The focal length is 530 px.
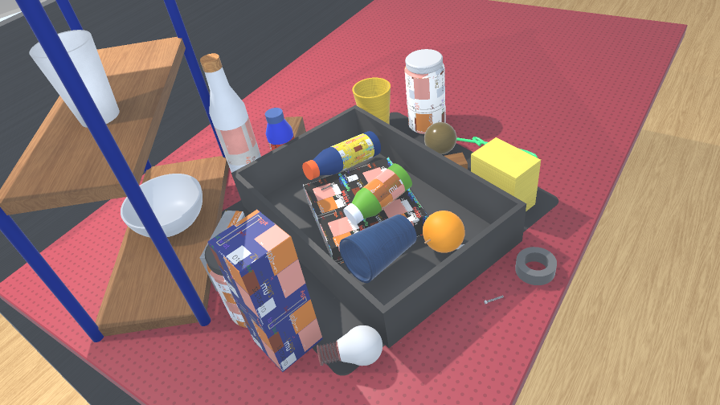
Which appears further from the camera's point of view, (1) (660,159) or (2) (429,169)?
(1) (660,159)

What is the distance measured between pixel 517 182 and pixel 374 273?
248mm

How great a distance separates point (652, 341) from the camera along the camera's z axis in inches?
51.84

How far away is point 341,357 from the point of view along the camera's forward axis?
0.644 metres

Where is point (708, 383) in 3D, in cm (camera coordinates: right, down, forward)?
(80.0, 41.6, 122.4)

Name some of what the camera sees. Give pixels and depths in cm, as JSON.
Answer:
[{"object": "bulb", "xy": [353, 347], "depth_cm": 63.8}, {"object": "cup", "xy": [377, 247], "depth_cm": 69.8}, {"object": "bottle", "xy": [378, 194], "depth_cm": 77.4}]

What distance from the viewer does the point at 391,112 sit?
106.9 centimetres

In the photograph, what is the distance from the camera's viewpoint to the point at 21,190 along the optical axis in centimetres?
58.9

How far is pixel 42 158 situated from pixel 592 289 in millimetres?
1330

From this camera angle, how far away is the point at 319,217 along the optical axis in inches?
32.01

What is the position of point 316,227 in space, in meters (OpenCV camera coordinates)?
(-0.070, 0.040, 0.851)

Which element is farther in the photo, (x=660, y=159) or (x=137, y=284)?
(x=660, y=159)

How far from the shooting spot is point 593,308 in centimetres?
140.7

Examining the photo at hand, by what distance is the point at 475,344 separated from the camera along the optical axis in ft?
2.190

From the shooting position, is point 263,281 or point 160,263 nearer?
point 263,281

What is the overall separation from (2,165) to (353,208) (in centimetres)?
57.5

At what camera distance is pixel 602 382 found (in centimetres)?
125.8

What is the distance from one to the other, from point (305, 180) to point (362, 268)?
25.9 cm
